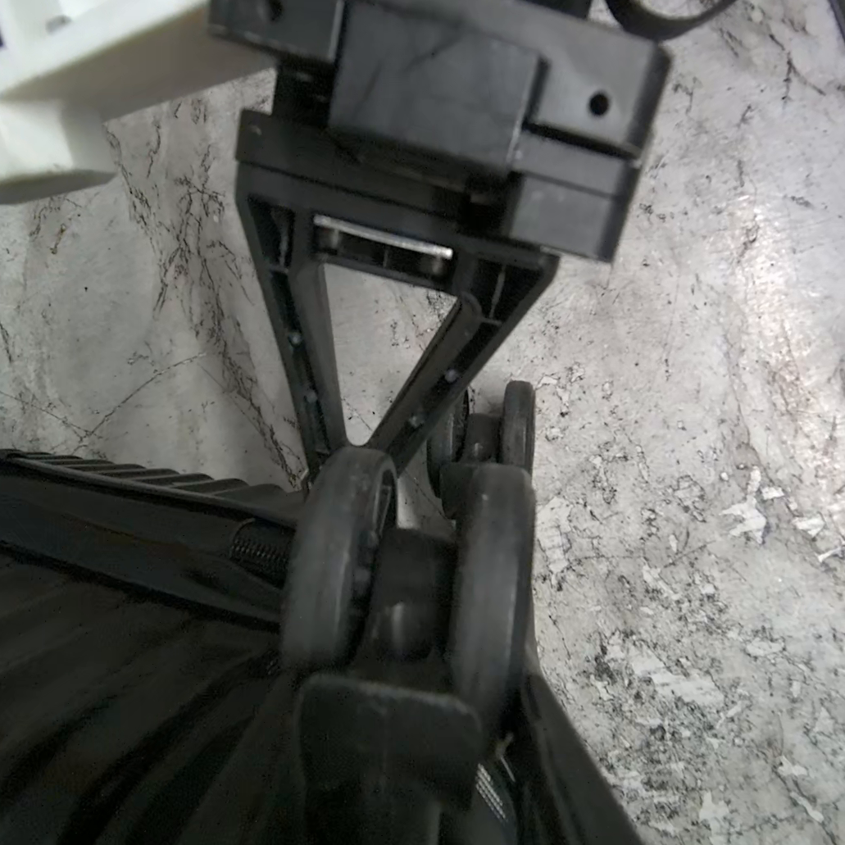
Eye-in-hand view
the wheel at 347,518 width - 1.3 centimetres
